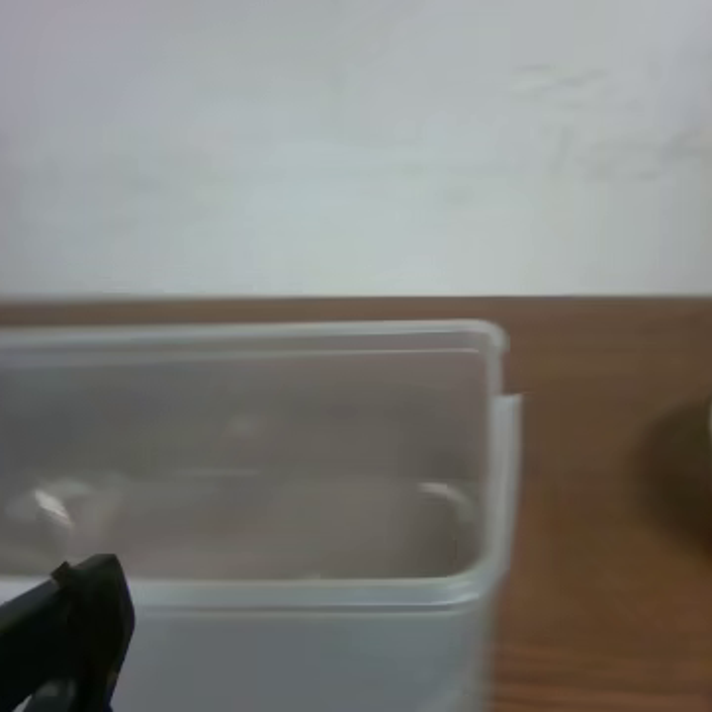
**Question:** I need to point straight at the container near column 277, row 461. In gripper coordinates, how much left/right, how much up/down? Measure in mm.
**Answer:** 102 mm left, then 153 mm down.

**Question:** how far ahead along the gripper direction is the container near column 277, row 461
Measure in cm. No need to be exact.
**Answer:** Approximately 26 cm.

